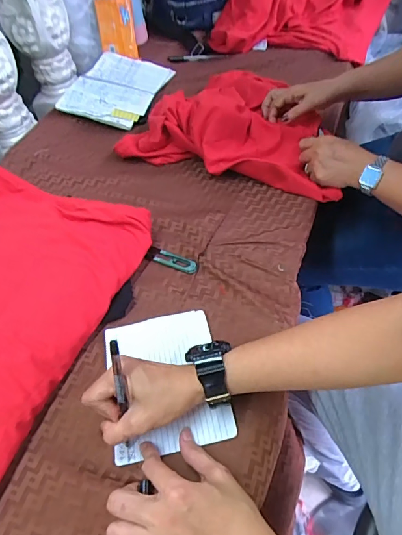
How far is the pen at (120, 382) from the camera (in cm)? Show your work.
Edge pixels: (113, 339), (125, 412)
Physical size parallel to the image plane ≈ 7.3 cm
Size in the image = √((125 − 113)² + (412 − 339)²) = 74 px
Focal length ≈ 370 px
Distance from the camera = focal length × physical size ÷ size in the image = 370 × 7.3 ÷ 74 = 36.5 cm
